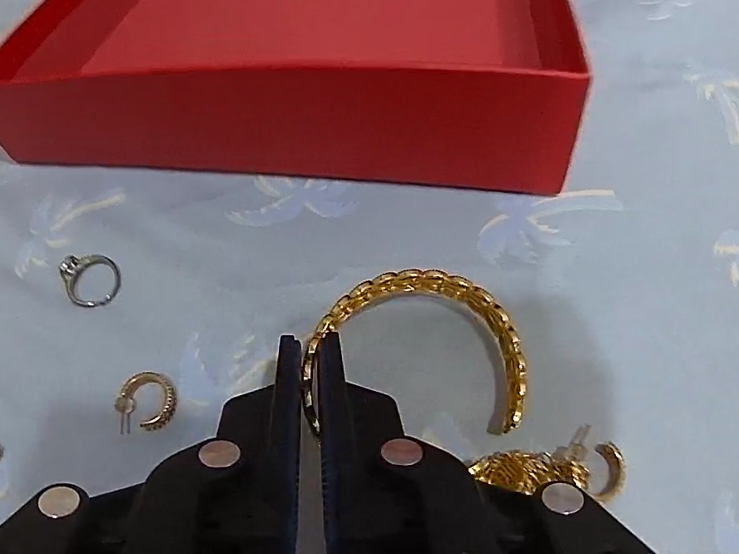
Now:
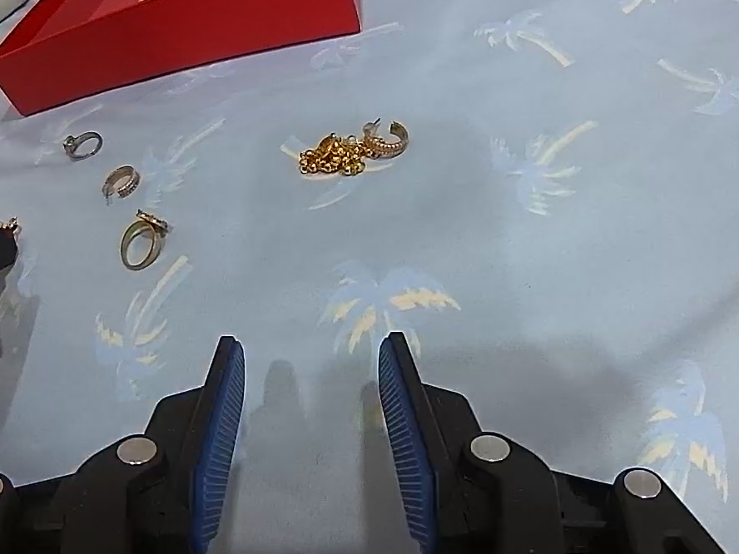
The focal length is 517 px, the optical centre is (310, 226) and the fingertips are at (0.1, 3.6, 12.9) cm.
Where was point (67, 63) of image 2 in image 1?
[81, 119]
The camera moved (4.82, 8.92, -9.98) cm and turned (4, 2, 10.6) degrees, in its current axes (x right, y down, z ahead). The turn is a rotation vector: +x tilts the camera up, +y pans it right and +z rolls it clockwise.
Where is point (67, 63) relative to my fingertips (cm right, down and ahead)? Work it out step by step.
In image 1: (81, 119)
Lens distortion: too large to triangulate
Estimated depth: about 28.1 cm
Right of the camera: about -14.9 cm
Down from the camera: about -10.0 cm
Offset = (right, down, depth) - fingertips = (-14.9, -10.0, 28.1) - (0.1, 3.6, 12.9) = (-15.0, -13.6, 15.2) cm
Between the fingers? no
